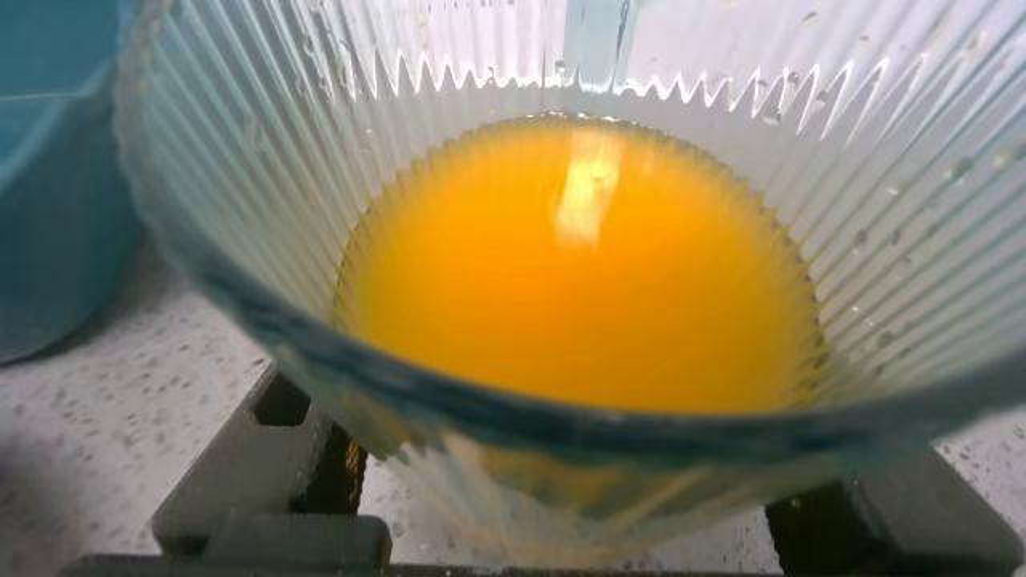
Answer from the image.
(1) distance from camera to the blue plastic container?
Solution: 16.1 cm
